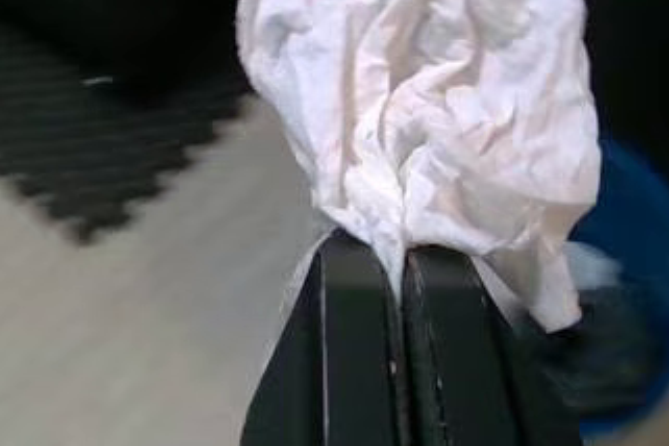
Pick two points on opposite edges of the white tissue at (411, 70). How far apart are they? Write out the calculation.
True size ≈ 5.3 cm
Edges: (238, 45), (591, 97)
Apparent size = sqrt((591 - 238)^2 + (97 - 45)^2) = 357 px
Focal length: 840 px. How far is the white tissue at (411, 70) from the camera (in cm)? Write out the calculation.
Depth = focal length * true size / apparent size = 840 * 5.3 / 357 = 12.5 cm
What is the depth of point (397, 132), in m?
0.114
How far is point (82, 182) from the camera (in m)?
1.050
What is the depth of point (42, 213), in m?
1.020
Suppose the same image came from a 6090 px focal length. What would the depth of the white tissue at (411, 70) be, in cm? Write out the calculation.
Depth = focal length * true size / apparent size = 6090 * 5.3 / 357 = 90.4 cm
